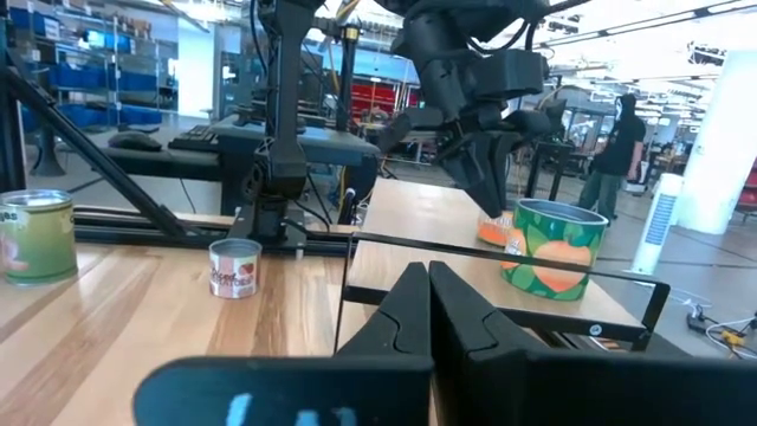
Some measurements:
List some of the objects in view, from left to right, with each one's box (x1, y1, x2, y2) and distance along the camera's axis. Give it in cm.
1. green tin can: [0, 189, 78, 285]; 43.3 cm
2. blue storage bin: [32, 12, 59, 37]; 364.8 cm
3. blue storage bin: [58, 64, 84, 88]; 383.7 cm
4. blue storage bin: [79, 66, 105, 89]; 392.5 cm
5. black computer mouse: [108, 130, 162, 151]; 95.4 cm
6. blue storage bin: [119, 71, 134, 91]; 405.7 cm
7. blue storage bin: [121, 106, 141, 124]; 412.4 cm
8. blue storage bin: [132, 75, 157, 91]; 411.1 cm
9. blue storage bin: [141, 111, 162, 124]; 417.5 cm
10. black keyboard: [168, 125, 218, 153]; 106.0 cm
11. small white can: [209, 238, 263, 299]; 47.3 cm
12. green tin can: [502, 199, 608, 301]; 25.7 cm
13. white cylindrical container: [632, 173, 684, 275]; 327.4 cm

